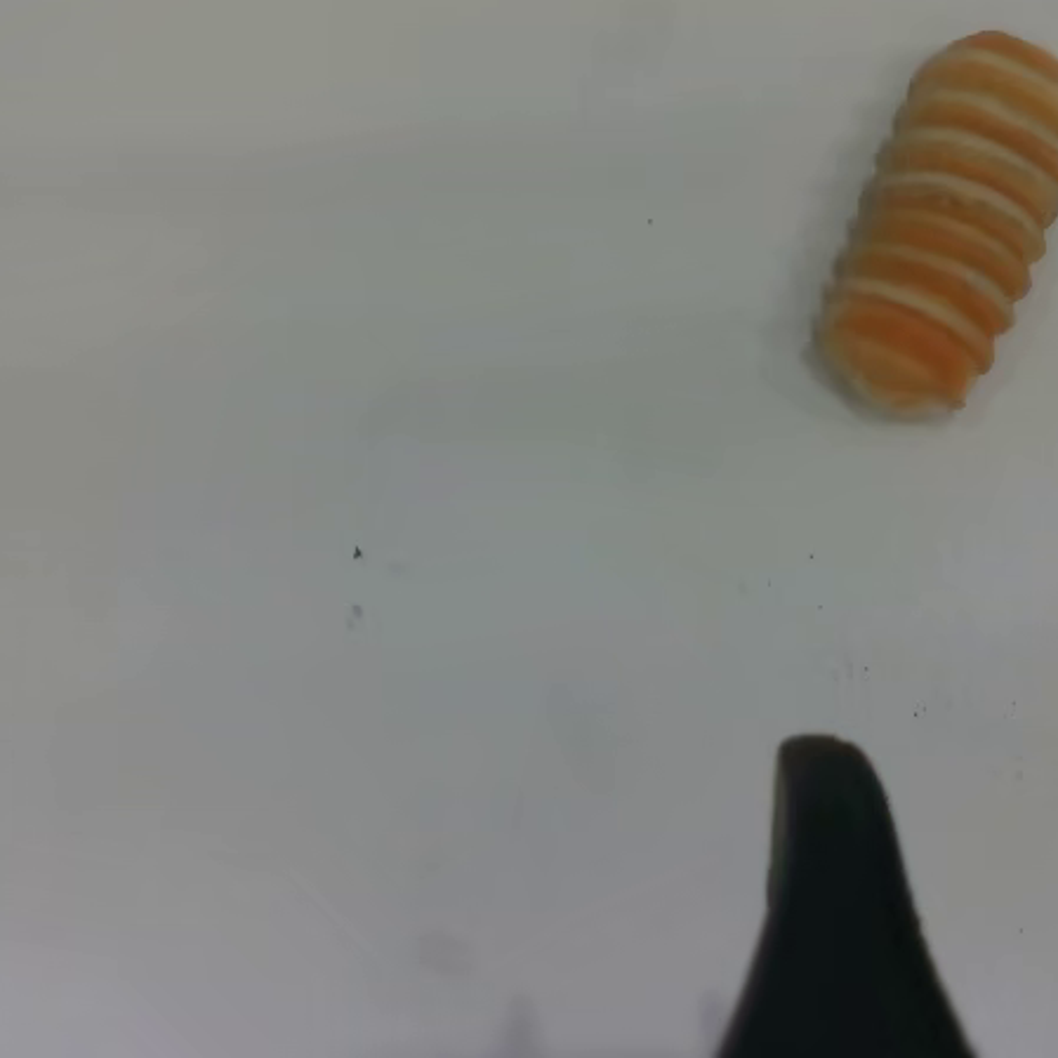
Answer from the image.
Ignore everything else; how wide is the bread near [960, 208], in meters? 0.061 meters
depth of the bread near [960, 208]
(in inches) 19.1 inches
